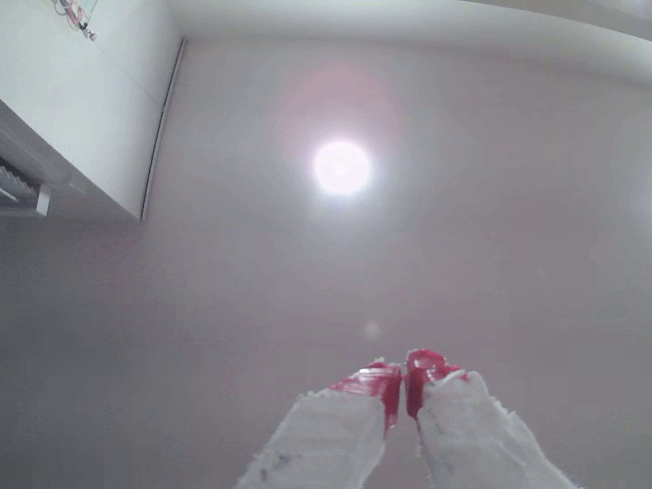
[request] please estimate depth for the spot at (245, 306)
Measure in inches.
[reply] 34.3 in
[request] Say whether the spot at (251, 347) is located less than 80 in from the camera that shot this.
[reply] Yep
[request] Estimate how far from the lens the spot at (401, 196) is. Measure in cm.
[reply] 89.9 cm
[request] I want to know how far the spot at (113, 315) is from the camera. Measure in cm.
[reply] 87.7 cm
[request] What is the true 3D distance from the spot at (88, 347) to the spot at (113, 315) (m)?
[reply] 0.076 m
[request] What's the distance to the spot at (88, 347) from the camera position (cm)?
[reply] 86.6 cm
